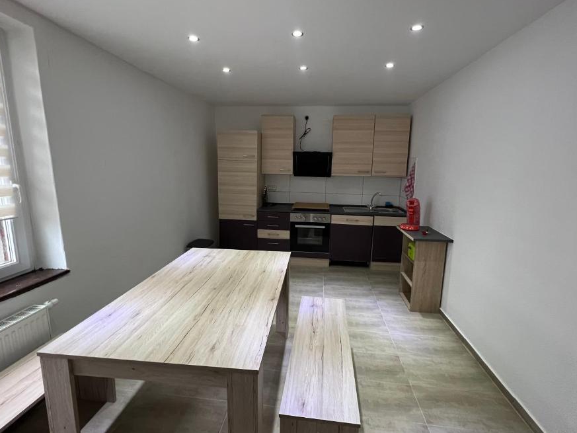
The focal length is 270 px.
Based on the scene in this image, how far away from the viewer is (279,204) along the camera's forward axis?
4.73 meters

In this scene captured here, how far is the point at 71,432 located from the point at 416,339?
8.31 feet

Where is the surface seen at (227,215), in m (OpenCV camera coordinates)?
(-1.00, -0.02, 4.41)

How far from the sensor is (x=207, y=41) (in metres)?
2.06

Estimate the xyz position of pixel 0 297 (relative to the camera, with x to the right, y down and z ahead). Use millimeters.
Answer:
(-1695, 475, 1606)

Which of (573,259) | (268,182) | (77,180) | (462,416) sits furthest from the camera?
(268,182)

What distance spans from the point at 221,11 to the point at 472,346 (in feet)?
10.5

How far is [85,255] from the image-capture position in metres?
2.19

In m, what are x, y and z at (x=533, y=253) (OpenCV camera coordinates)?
(1.55, 0.23, 1.69)

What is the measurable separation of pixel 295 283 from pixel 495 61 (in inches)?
122

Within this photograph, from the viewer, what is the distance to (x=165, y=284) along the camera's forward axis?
1746 millimetres

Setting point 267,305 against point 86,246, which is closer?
point 267,305

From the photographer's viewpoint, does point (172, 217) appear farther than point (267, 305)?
Yes

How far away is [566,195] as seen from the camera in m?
1.45

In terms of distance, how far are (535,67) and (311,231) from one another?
122 inches

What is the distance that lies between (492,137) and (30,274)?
3.62m

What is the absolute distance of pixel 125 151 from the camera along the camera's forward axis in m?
2.58

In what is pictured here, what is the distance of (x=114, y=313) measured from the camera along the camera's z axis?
1.41 meters

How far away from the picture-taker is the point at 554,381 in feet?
4.96

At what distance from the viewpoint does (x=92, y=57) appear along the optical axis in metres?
2.15

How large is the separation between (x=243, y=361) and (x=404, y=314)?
96.5 inches

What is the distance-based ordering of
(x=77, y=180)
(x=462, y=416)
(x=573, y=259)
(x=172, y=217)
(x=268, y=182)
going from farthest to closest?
(x=268, y=182) → (x=172, y=217) → (x=77, y=180) → (x=462, y=416) → (x=573, y=259)
